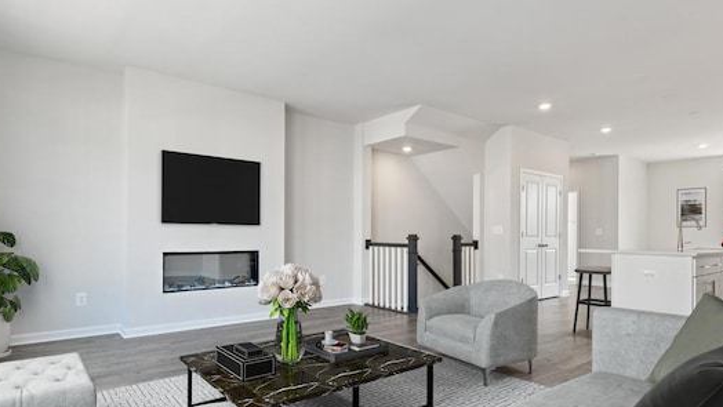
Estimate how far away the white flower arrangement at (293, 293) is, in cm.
237.5
